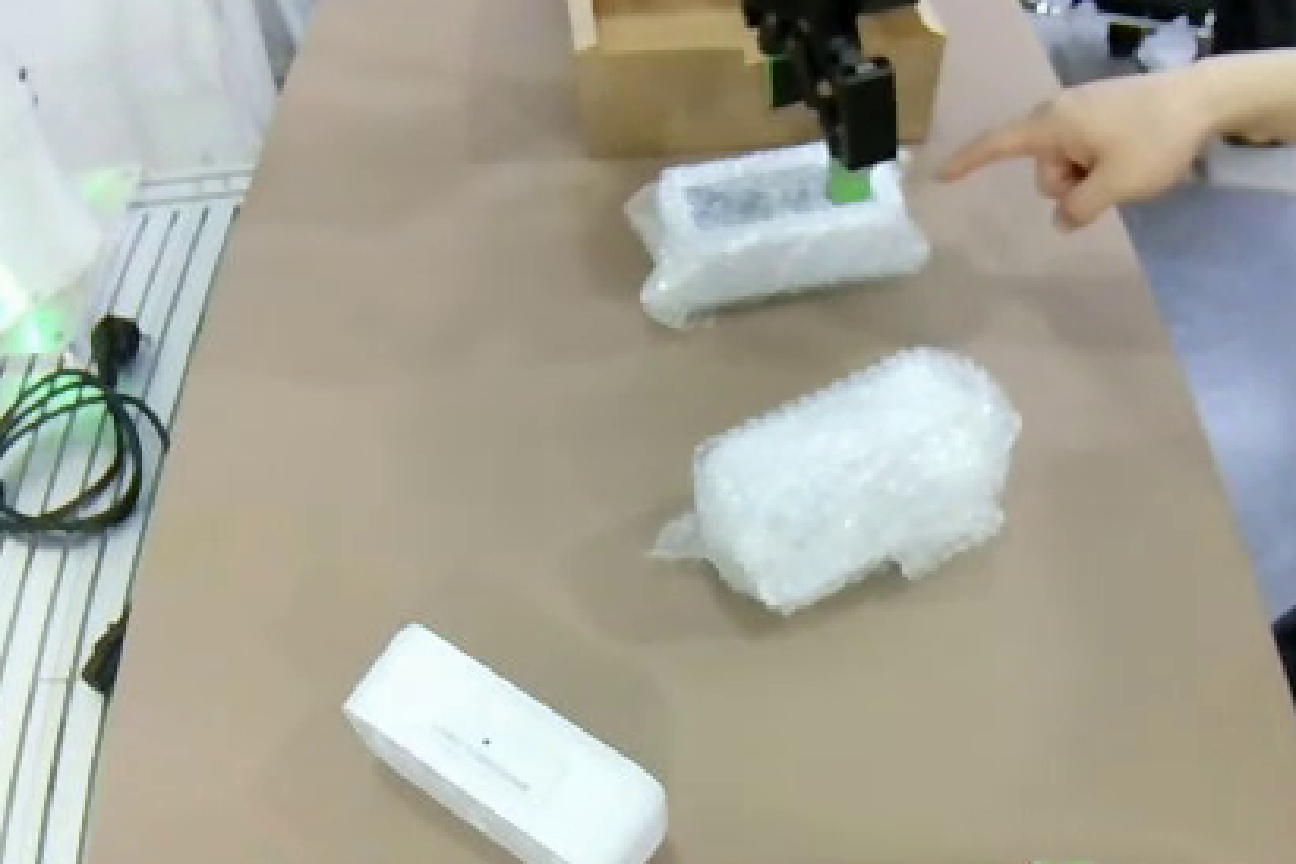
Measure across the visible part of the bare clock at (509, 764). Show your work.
Real span: about 13.9 cm
Edge pixels: (369, 666), (648, 861)
Apparent span = sqrt((648 - 369)^2 + (861 - 666)^2) = 340 px
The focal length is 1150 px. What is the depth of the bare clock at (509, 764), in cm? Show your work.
Distance from the camera = focal length * real span / apparent span = 1150 * 13.9 / 340 = 47.0 cm
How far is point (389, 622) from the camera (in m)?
0.554
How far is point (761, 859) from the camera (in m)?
0.495
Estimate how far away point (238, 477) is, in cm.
59.9
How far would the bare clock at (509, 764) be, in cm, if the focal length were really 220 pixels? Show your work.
Distance from the camera = focal length * real span / apparent span = 220 * 13.9 / 340 = 9.0 cm
